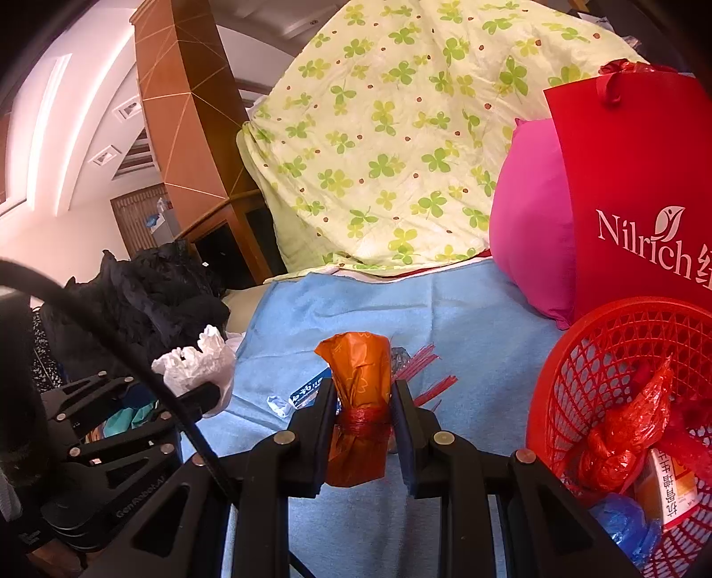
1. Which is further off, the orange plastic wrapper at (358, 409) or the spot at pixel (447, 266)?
spot at pixel (447, 266)
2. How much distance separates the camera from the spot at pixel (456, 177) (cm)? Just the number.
78.6
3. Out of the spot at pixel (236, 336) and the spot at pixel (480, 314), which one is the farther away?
spot at pixel (236, 336)
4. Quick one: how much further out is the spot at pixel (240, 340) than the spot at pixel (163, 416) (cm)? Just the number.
64.9
